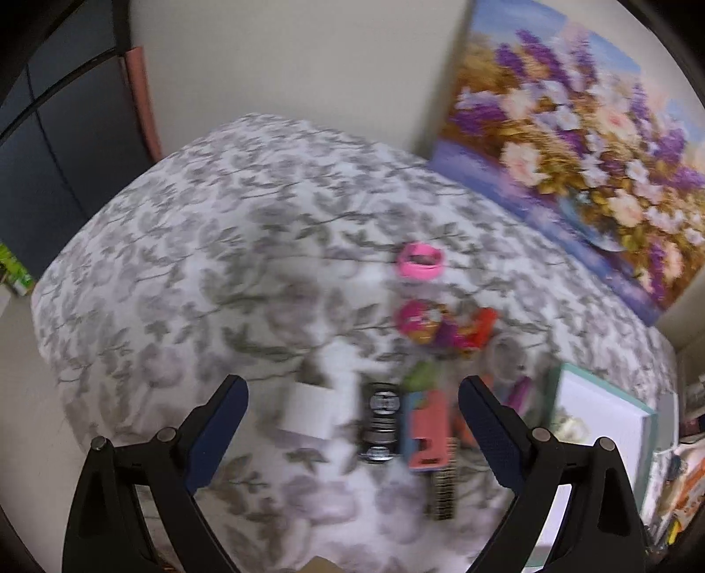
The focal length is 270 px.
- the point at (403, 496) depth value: 7.4 in
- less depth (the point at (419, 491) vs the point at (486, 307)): The point at (419, 491)
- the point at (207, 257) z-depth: 11.7 in
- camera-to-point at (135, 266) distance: 11.2 in
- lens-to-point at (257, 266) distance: 11.6 in
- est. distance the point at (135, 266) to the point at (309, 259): 10.0 in
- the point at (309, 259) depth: 12.0 in
